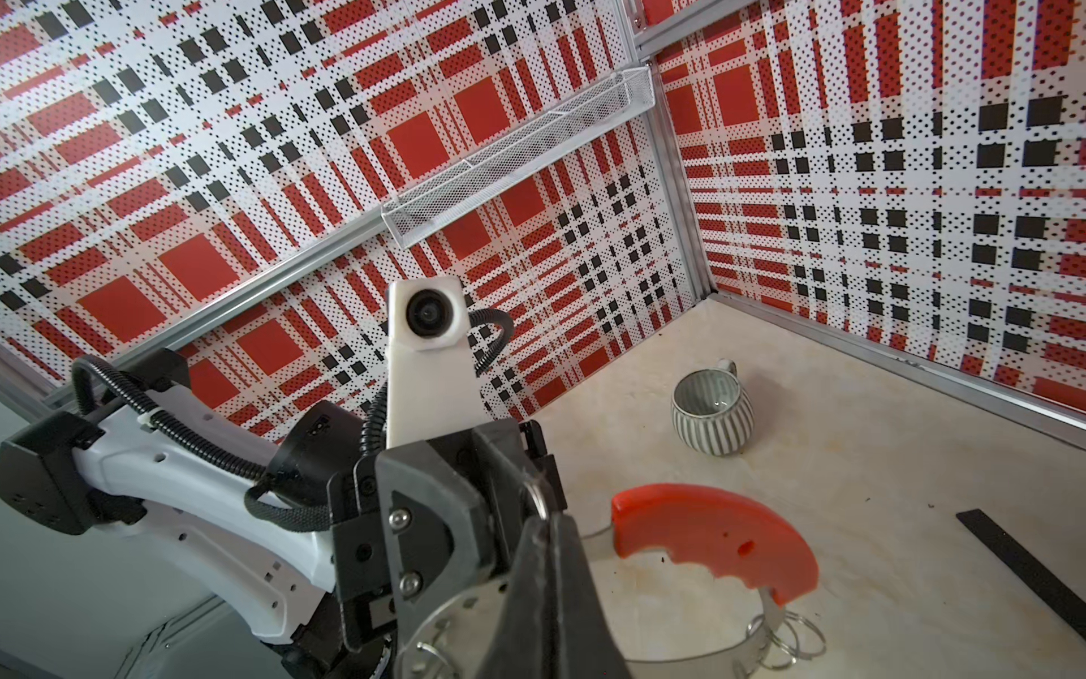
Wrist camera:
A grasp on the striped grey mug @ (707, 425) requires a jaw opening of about 0.096 m.
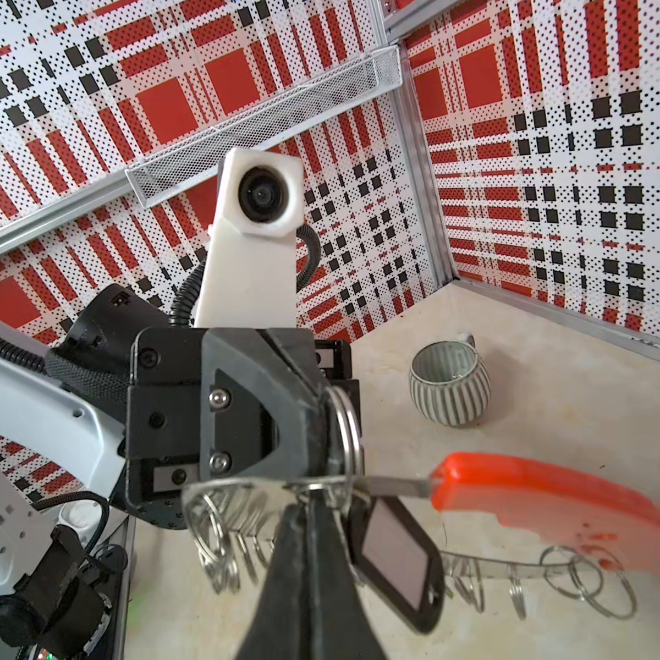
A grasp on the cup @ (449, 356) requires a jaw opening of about 0.095 m.
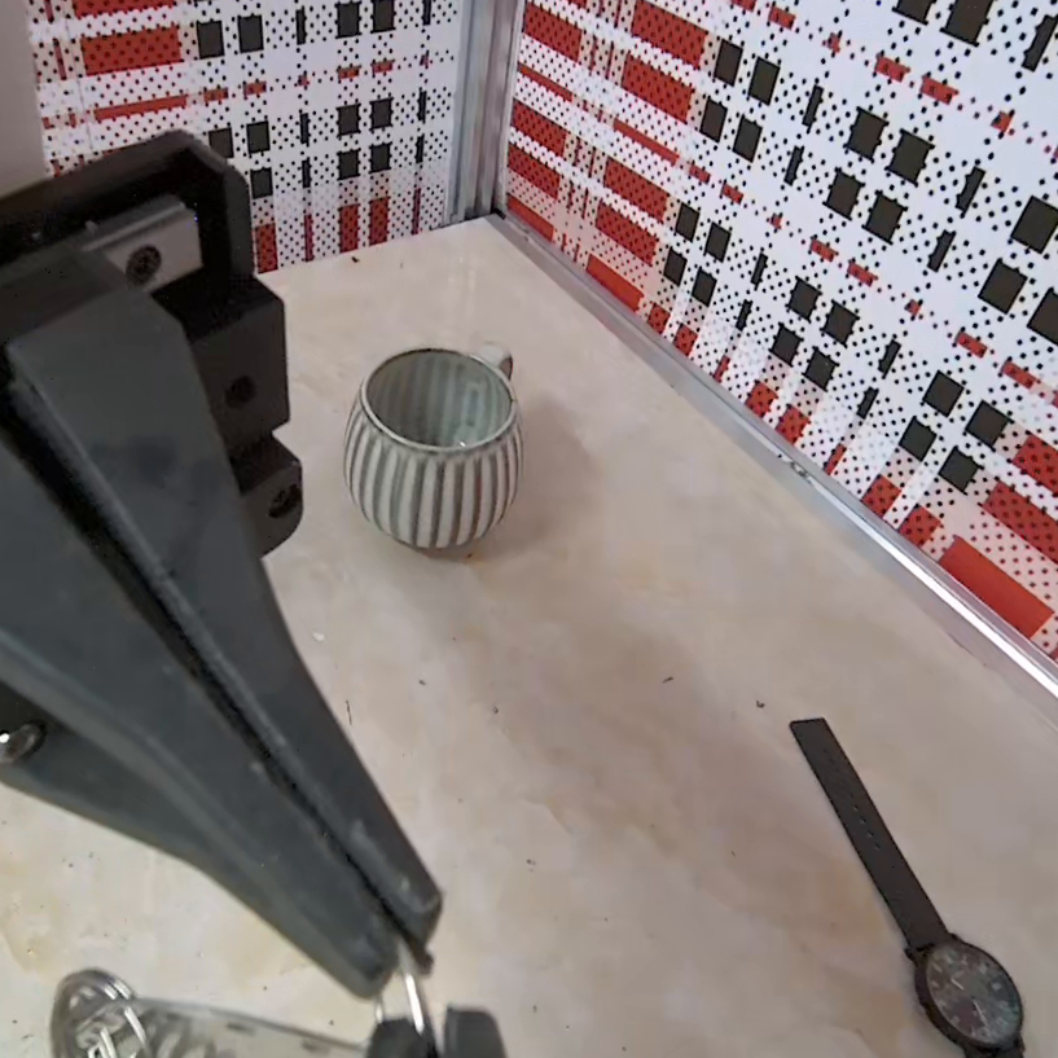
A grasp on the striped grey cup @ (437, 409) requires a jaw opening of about 0.093 m.
